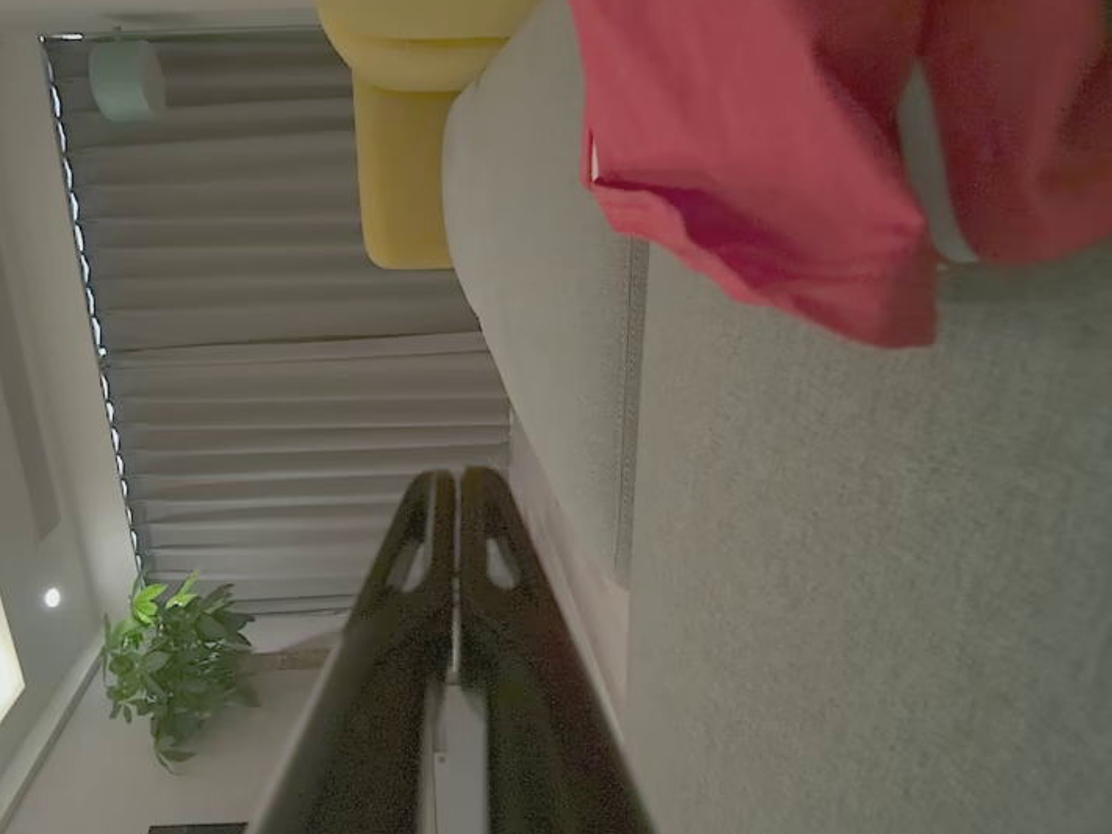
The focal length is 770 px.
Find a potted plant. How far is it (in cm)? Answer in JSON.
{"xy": [174, 648], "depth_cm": 336.9}
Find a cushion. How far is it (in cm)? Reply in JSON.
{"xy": [549, 269], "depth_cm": 70.5}
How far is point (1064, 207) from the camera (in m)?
0.117
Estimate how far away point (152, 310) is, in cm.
372.2
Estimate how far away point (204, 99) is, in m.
3.406
